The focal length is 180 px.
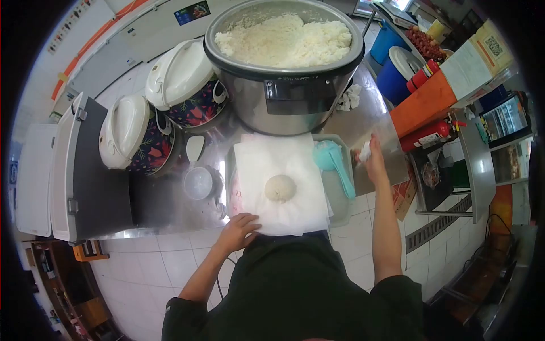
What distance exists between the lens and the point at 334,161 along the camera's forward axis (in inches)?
19.54

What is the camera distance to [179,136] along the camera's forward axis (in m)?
0.60

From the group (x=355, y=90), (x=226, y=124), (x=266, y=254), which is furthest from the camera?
(x=226, y=124)

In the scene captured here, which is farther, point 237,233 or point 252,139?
point 252,139

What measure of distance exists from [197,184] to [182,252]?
3.797ft

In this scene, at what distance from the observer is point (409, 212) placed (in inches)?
52.27

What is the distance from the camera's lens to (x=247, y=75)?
10.51 inches

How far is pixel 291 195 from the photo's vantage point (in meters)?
0.53

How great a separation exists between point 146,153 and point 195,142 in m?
0.18

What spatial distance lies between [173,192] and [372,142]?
0.66 meters

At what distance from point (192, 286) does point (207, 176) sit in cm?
31.8

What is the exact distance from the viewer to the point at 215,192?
54.2 centimetres

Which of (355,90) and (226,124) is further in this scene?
(226,124)

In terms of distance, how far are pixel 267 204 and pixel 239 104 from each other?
0.31 meters

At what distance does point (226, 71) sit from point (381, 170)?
42.8 centimetres

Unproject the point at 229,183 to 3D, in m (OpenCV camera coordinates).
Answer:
(-0.146, 0.012, 0.534)

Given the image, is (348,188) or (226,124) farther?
(226,124)

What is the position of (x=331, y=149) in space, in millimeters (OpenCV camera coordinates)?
(166, -89, 495)

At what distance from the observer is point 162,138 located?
1.515 feet

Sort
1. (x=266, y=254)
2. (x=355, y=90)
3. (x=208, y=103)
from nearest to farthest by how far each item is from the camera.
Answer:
(x=266, y=254), (x=208, y=103), (x=355, y=90)

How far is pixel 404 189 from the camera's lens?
1354mm

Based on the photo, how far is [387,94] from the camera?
1.28 m

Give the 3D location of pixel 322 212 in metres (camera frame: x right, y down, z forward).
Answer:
(0.141, 0.100, 0.511)
